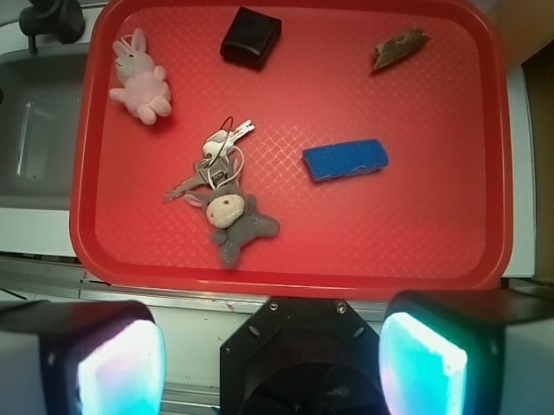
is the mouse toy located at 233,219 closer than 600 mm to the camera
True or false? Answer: true
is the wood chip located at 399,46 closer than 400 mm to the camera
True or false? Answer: true
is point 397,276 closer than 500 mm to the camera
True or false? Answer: true
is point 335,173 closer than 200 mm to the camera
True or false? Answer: false
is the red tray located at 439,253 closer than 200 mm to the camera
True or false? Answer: false
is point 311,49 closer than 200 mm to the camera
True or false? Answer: false
